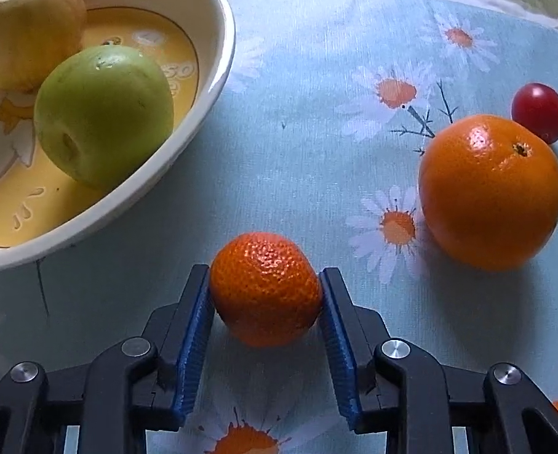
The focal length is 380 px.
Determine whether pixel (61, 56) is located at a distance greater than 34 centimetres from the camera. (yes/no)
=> no
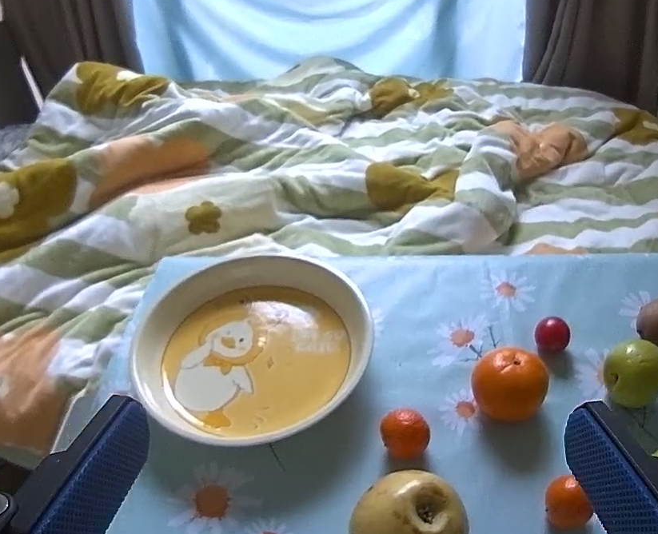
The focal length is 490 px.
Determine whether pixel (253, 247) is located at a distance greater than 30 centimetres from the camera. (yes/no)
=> yes
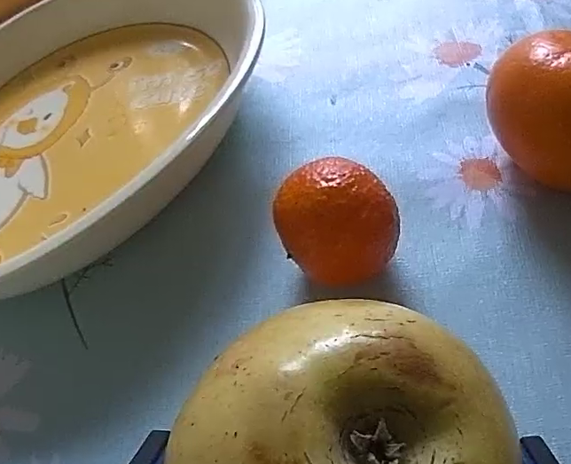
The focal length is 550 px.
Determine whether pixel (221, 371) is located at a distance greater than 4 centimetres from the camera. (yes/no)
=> yes
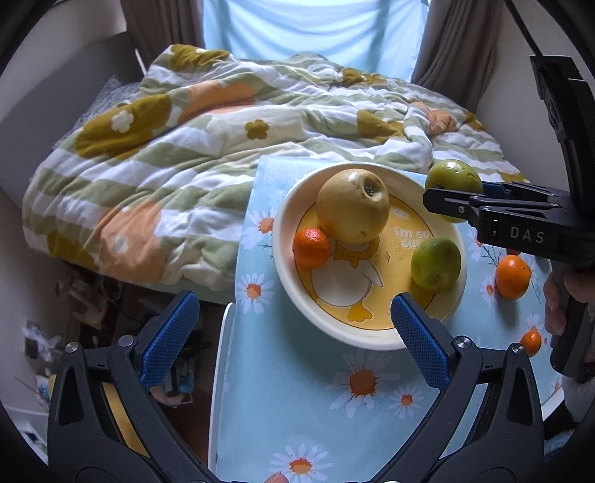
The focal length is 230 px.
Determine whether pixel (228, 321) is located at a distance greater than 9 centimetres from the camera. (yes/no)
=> yes
